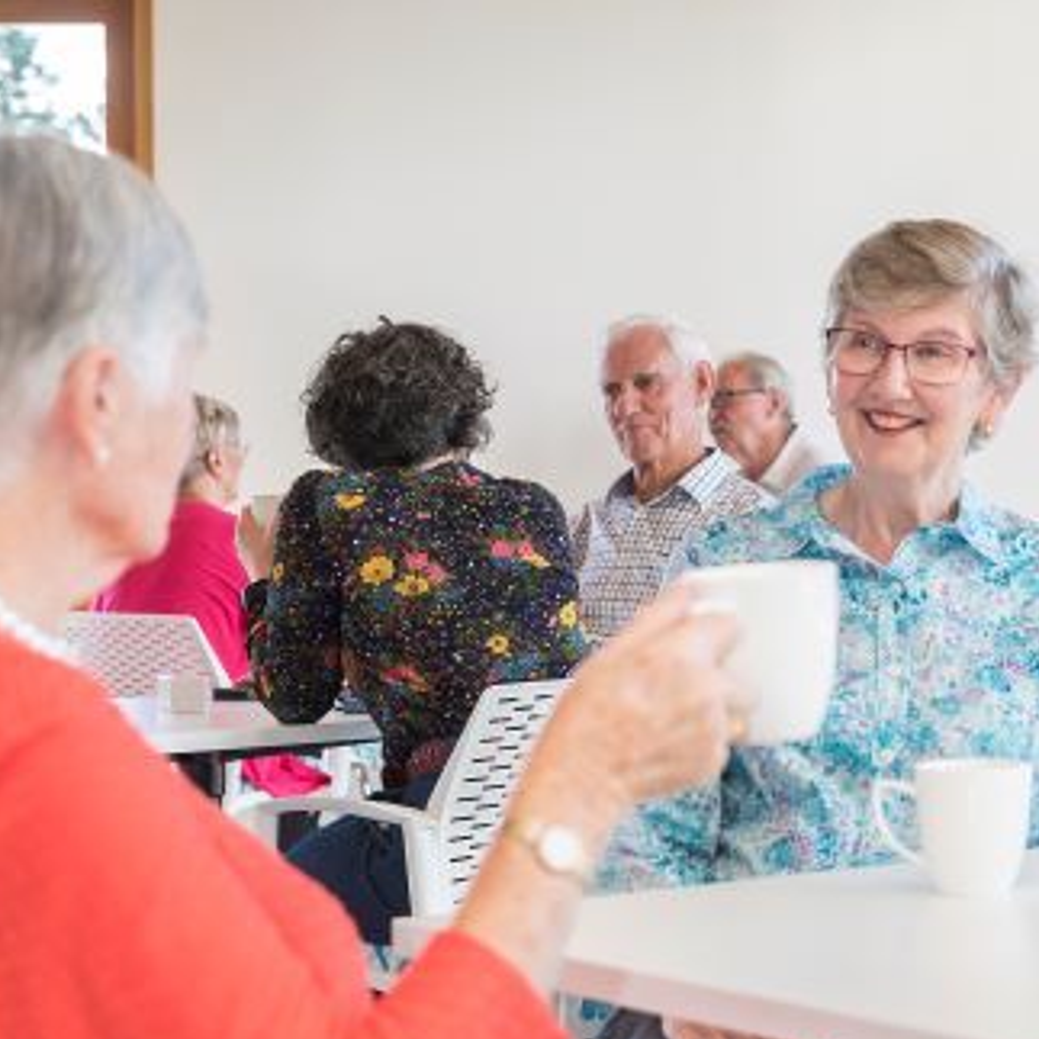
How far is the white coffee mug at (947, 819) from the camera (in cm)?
200.0
